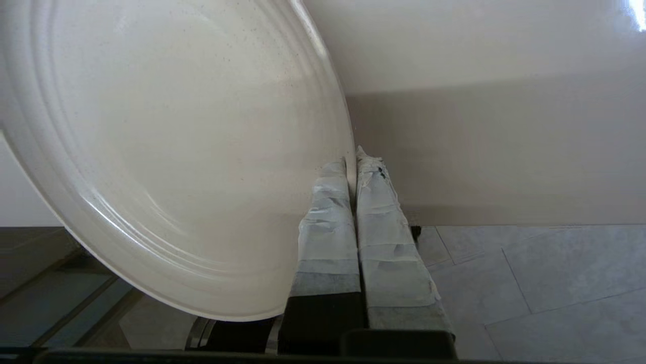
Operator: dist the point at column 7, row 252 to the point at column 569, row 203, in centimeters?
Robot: 190.8 cm
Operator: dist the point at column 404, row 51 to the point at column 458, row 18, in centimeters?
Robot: 2.9 cm
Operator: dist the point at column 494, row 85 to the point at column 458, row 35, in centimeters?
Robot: 3.3 cm
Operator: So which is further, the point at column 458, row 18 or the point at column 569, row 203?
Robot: the point at column 569, row 203
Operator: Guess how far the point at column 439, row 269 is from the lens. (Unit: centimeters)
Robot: 128.5 cm
